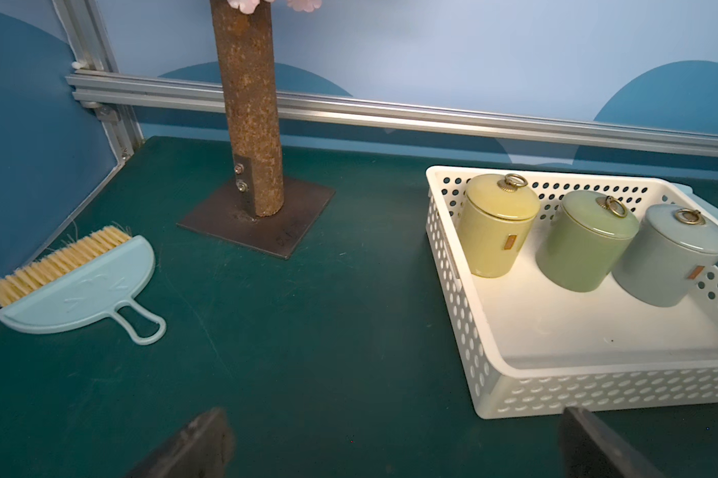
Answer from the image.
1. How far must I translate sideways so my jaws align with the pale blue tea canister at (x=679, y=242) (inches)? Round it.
right 11in
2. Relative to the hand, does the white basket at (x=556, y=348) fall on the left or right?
right
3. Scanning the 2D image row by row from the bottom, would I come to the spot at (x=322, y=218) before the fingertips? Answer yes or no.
no
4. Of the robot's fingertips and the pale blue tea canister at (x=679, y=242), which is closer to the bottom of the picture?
the robot's fingertips
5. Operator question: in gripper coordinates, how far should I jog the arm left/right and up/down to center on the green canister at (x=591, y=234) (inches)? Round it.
right 8in and down 3in
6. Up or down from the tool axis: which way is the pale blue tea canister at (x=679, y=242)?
down
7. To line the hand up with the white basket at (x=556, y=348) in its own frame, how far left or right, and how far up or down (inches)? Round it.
right 6in and down 6in
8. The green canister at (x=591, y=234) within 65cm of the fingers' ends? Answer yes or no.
yes
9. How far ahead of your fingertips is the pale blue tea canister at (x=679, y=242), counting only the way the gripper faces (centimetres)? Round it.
23cm
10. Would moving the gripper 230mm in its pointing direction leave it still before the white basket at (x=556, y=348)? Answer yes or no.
no
